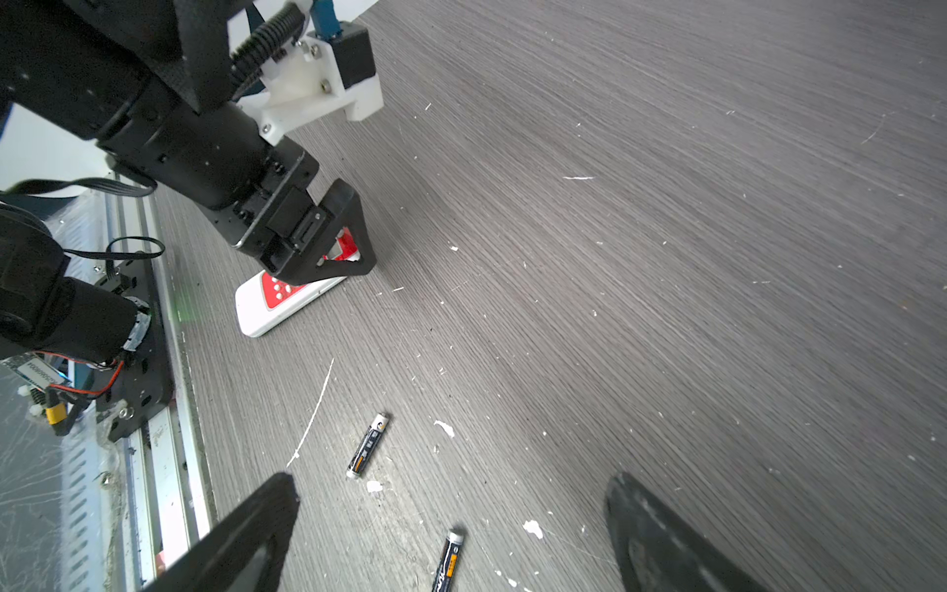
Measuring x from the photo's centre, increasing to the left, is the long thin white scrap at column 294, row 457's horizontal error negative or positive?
positive

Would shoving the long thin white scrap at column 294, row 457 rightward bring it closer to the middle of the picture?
yes

